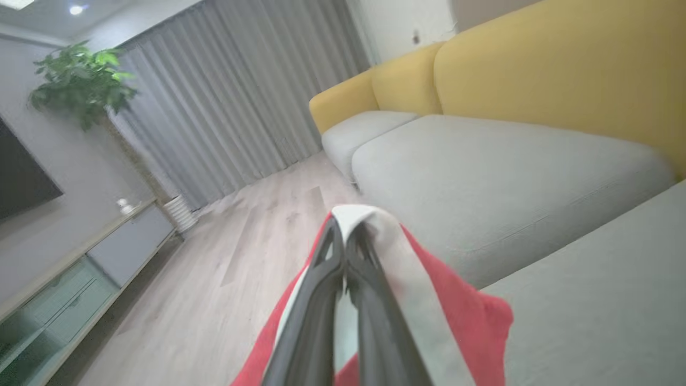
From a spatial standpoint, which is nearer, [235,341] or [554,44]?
[554,44]

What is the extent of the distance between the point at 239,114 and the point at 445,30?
259.7 cm

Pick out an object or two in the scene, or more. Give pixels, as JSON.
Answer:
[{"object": "garment", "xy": [461, 327]}]

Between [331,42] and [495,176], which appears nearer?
[495,176]

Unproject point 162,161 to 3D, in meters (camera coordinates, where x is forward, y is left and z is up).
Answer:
(3.366, 2.373, 0.566)

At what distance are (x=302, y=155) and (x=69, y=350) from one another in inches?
114.08

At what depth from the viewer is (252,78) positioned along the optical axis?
3.20m

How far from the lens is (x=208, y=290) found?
1.54 meters

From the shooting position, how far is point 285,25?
305.9cm

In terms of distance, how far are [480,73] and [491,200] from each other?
765mm

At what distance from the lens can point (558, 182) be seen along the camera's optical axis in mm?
560

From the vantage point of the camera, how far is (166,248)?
2694 mm

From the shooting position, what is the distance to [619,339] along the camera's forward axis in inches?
10.41

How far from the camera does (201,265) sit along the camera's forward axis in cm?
191.0

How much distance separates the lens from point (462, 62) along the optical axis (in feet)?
3.84

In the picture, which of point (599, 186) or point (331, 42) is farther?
point (331, 42)

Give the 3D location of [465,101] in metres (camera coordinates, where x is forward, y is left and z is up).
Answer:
(1.263, -0.591, 0.503)

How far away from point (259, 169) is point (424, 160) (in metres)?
3.08
